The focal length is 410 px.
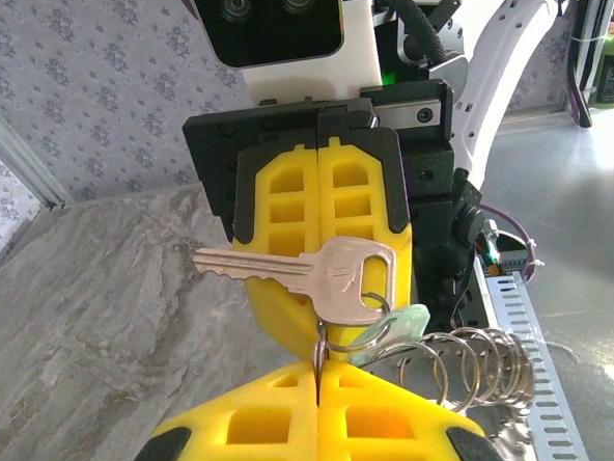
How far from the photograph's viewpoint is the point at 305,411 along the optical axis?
6.8cm

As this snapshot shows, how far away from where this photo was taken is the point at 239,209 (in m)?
0.124

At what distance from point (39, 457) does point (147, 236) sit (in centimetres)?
34.2

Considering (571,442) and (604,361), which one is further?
(604,361)

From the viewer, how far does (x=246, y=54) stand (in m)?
0.127

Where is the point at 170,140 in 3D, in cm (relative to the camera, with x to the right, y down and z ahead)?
(-26.3, -17.3, 78.8)

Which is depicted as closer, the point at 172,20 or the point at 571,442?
the point at 571,442

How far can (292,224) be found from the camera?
0.117m

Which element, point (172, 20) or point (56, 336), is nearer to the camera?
point (56, 336)

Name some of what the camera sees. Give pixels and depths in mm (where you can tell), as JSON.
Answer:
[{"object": "pale green tag", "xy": [398, 322], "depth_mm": 103}, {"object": "silver key", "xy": [316, 271], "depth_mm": 106}, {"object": "keyring", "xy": [493, 354]}]

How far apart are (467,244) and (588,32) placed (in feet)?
1.316

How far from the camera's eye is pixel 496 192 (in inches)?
22.46

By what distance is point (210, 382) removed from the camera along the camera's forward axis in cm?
46.9

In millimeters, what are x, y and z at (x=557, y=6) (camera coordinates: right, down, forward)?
(238, -213, 382)

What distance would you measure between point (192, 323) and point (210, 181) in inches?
16.33

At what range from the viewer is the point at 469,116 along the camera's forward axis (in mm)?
383

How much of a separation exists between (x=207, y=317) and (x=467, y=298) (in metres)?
0.324

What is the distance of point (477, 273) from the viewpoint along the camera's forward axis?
48.8 cm
